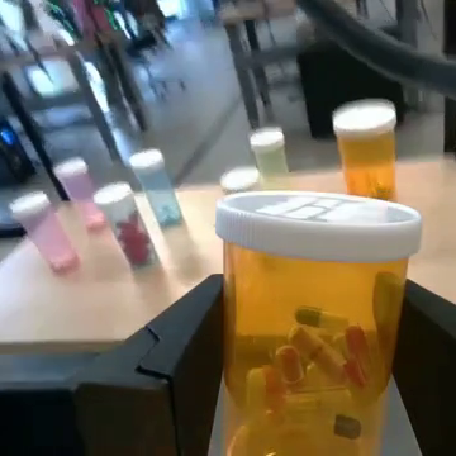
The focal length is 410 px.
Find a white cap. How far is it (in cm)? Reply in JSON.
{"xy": [317, 222], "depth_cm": 7.3}
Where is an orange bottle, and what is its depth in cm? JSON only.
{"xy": [312, 332], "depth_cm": 7.9}
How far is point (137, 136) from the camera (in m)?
3.311
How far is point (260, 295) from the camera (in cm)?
8.0
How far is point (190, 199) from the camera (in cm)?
40.1
